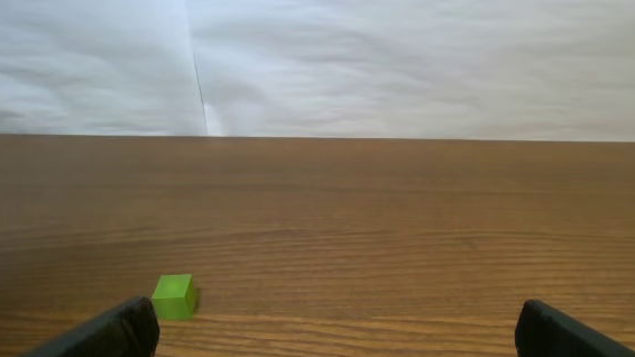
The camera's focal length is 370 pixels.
The gap between the jaw tips and the green cube at (x=175, y=296) is about 0.240 metres.
